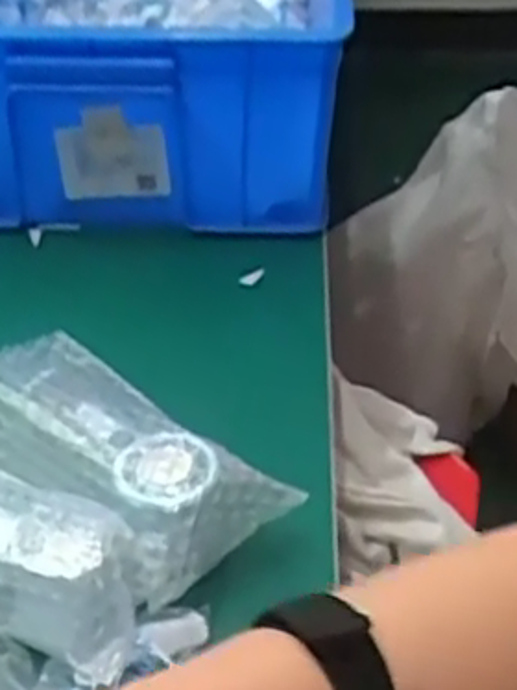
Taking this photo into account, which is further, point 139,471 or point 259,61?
point 259,61

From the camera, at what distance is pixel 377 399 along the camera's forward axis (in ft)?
3.085

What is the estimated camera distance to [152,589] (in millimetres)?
573

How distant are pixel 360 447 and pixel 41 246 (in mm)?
289

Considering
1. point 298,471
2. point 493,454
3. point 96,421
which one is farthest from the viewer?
point 493,454

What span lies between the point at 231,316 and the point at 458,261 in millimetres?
534

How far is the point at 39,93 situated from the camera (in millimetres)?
765

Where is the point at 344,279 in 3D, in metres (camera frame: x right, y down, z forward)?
(0.101, -0.077, 1.371)

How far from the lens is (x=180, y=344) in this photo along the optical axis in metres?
0.882

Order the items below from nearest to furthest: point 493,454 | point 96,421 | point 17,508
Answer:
point 17,508 < point 96,421 < point 493,454

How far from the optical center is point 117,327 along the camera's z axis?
2.869 feet

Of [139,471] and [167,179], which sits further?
[167,179]

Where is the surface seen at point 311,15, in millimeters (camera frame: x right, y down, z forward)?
(42, -273, 974)

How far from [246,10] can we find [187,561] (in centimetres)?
53.2

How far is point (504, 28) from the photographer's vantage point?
8.599 feet

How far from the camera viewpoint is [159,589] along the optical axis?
575mm

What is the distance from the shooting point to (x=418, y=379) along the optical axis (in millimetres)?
1499

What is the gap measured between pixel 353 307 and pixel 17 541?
888 mm

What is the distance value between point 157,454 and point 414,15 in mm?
2332

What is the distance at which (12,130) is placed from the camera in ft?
2.565

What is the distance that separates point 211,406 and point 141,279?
12.5 centimetres

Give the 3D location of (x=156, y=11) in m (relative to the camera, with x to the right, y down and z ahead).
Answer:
(-0.086, -0.275, 0.957)

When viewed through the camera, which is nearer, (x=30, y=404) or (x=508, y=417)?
(x=30, y=404)
